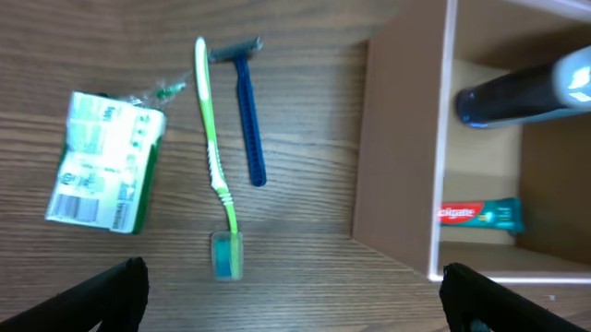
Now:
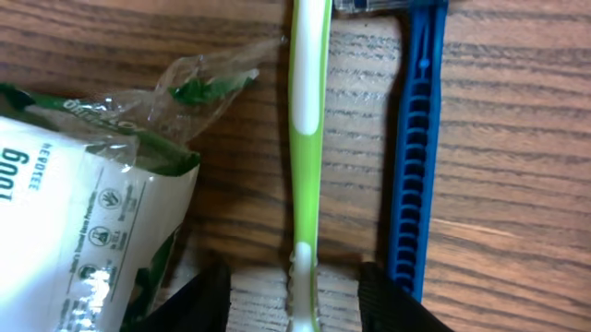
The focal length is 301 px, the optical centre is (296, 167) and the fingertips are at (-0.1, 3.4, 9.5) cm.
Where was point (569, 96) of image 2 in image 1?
[302, 81]
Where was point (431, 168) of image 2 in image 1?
[253, 109]
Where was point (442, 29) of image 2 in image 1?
[246, 63]
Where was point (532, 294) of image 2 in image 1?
[315, 161]
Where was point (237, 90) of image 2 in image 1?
[178, 91]
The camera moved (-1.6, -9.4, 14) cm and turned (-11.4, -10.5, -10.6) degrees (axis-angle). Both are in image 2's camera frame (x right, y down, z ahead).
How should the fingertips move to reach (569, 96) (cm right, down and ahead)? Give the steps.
In image 1: (302, 81)
Lens distortion: small
With the camera's turn undone = (302, 81) rotated by (11.4, 10.5, 10.6) degrees = (384, 17)
Shift in x = 384 − 569 = -185 px
Pixels from centre = 384 − 296 = 88 px
Depth = (focal length × move right − pixels from centre × move ahead) ÷ shift = (301 × (-1.6) − 88 × 14) ÷ (-185) = (-481.6 − 1232) ÷ (-185) = -1713.6 ÷ (-185) = 9.3 cm
Right of the camera = (x − centre x) × depth ÷ focal length = (569 − 296) × 9.3 ÷ 301 = 8.4 cm
Down from the camera = (y − centre y) × depth ÷ focal length = (96 − 167) × 9.3 ÷ 301 = -2.2 cm
From the fingertips = (right, down, depth) − fingertips = (8.4, -2.2, 9.3) − (-0.1, 3.4, 9.5) = (8.5, -5.6, -0.2) cm
Would the fingertips close on that exact spot? no
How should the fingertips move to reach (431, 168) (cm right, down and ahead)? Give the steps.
In image 1: (253, 109)
Lens distortion: small
With the camera's turn undone = (253, 109) rotated by (11.4, 10.5, 10.6) degrees = (325, 42)
Shift in y = 42 − 168 = -126 px
Pixels from centre = 42 − 167 = -125 px
Depth = (focal length × move down − pixels from centre × move ahead) ÷ shift = (301 × (-9.4) − (-125) × 14) ÷ (-126) = (-2829.4 − (-1750)) ÷ (-126) = -1079.4 ÷ (-126) = 8.6 cm
Right of the camera = (x − centre x) × depth ÷ focal length = (431 − 296) × 8.6 ÷ 301 = 3.9 cm
Down from the camera = (y − centre y) × depth ÷ focal length = (168 − 167) × 8.6 ÷ 301 = 0.0 cm
From the fingertips = (right, down, depth) − fingertips = (3.9, 0.0, 8.6) − (-0.1, 3.4, 9.5) = (4.0, -3.4, -0.9) cm
Would the fingertips close on that exact spot? no
